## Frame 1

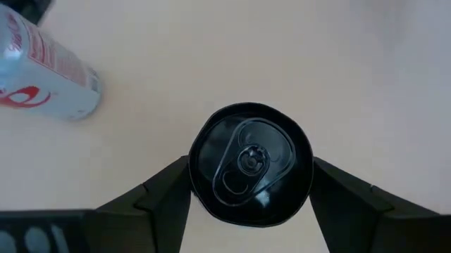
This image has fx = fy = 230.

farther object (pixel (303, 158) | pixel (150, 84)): pixel (150, 84)
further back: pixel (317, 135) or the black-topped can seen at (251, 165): pixel (317, 135)
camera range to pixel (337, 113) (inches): 10.5
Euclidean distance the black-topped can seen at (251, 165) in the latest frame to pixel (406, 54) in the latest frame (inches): 12.2
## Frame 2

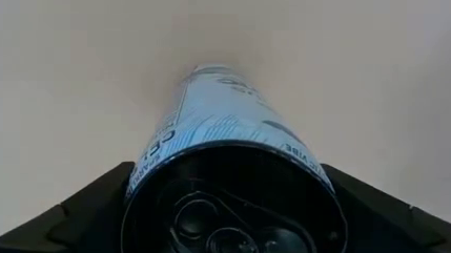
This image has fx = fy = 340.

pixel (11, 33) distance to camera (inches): 7.8
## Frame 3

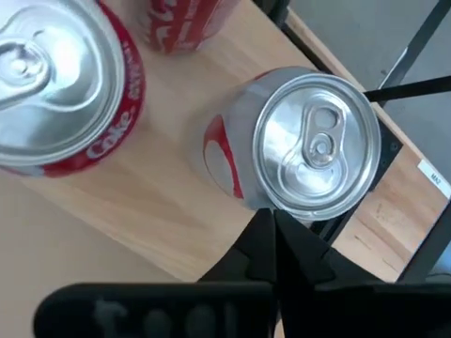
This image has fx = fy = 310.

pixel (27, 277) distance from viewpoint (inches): 9.1
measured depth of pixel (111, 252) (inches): 9.6
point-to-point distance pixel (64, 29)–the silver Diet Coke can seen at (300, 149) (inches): 3.8
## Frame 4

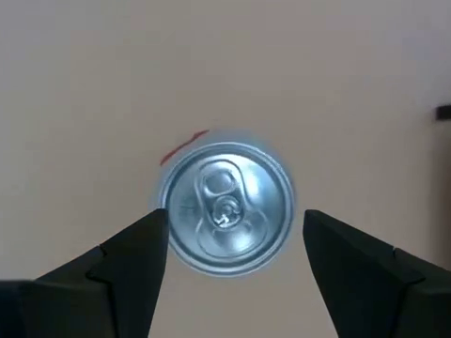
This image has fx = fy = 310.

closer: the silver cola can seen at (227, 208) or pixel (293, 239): silver cola can seen at (227, 208)
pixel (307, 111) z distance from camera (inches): 9.5
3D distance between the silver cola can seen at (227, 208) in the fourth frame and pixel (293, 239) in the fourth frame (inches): 5.6
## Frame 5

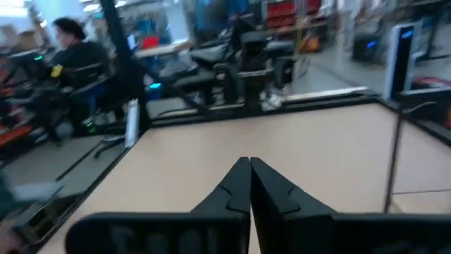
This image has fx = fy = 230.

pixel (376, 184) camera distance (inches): 15.0
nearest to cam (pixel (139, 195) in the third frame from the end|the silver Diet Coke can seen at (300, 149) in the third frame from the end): silver Diet Coke can seen at (300, 149) in the third frame from the end
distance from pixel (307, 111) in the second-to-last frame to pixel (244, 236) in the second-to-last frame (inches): 5.9
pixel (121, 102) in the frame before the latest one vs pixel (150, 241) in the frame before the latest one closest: pixel (150, 241) in the frame before the latest one
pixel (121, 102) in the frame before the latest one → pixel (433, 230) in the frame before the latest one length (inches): 10.6
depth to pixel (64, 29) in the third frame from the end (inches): 3.5
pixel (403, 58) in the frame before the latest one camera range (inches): 9.6
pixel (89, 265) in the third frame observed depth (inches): 9.4
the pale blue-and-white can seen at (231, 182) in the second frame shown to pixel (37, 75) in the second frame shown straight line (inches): 7.2
